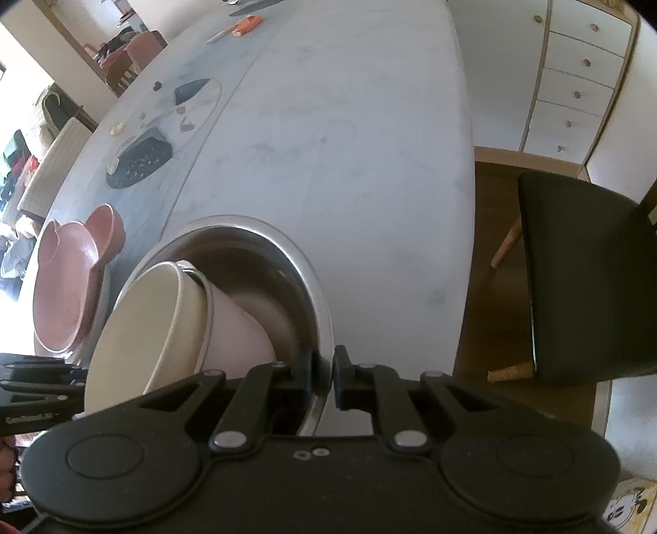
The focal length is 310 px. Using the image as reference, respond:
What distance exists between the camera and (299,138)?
0.962 ft

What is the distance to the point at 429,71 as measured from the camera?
28.4 cm

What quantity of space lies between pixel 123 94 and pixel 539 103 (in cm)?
126.1

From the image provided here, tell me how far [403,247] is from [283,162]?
0.15 meters

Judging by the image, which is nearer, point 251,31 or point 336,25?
point 336,25

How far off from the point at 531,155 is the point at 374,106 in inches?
40.32

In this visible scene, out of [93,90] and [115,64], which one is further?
[93,90]

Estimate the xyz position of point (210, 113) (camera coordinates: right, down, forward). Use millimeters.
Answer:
(-161, -237, 369)

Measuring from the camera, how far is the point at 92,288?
241 mm

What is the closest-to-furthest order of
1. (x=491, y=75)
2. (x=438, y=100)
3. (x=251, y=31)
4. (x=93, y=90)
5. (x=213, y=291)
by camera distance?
(x=213, y=291)
(x=438, y=100)
(x=251, y=31)
(x=491, y=75)
(x=93, y=90)

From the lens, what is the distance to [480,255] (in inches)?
37.58

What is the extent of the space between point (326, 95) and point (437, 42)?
19.1 cm

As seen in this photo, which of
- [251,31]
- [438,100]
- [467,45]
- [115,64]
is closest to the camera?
[438,100]

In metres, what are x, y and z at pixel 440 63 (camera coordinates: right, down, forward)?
(0.144, -0.265, 0.286)

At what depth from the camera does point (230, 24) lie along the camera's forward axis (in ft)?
1.81

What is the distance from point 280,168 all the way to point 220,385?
0.24 m

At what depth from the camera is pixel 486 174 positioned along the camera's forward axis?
3.429ft

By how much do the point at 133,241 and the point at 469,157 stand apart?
37.3 centimetres

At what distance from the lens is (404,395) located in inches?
3.02

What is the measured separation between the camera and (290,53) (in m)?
0.38

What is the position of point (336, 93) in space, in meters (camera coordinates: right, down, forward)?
(0.015, -0.216, 0.307)

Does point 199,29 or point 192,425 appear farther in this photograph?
point 199,29

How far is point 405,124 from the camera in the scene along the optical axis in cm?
26.2
